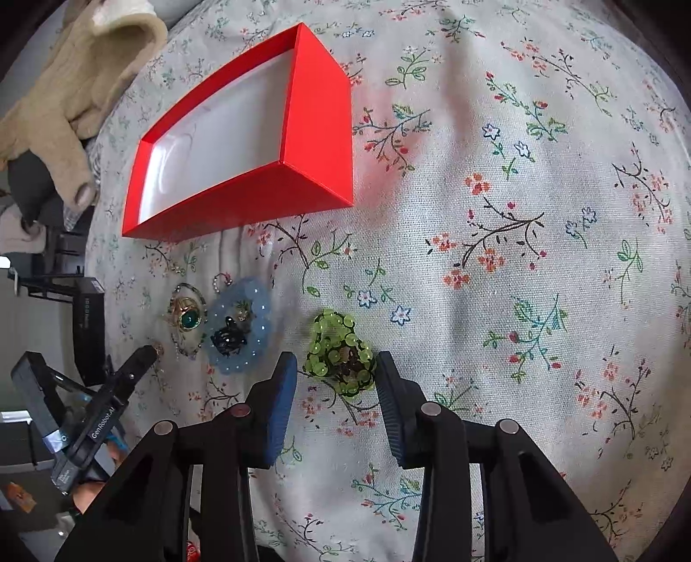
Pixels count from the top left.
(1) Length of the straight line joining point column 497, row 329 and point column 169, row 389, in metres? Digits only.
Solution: 0.262
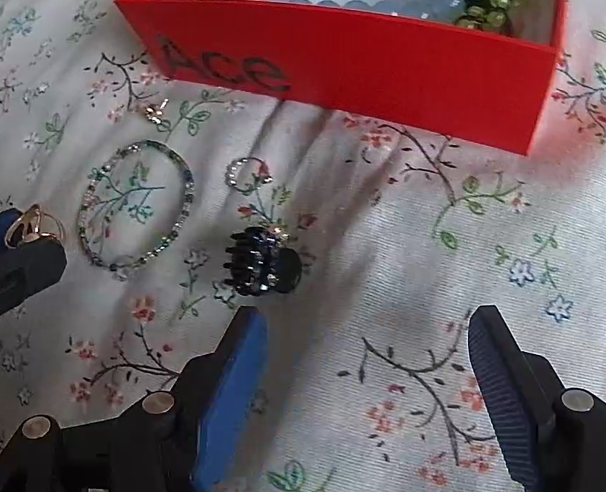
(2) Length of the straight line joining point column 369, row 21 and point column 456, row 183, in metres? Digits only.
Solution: 0.063
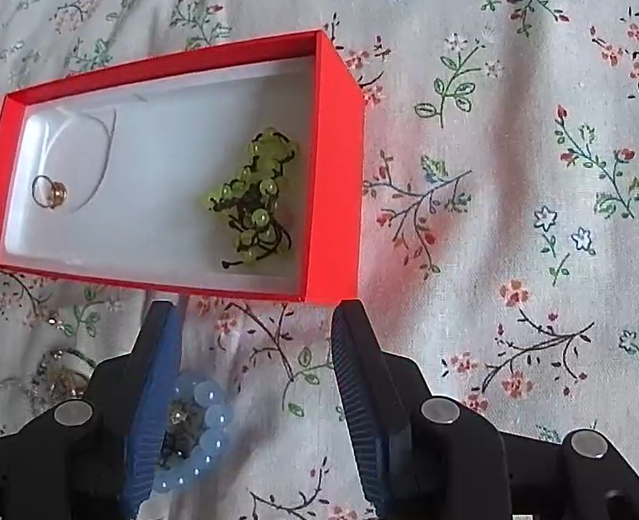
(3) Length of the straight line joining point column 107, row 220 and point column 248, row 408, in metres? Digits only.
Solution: 0.103
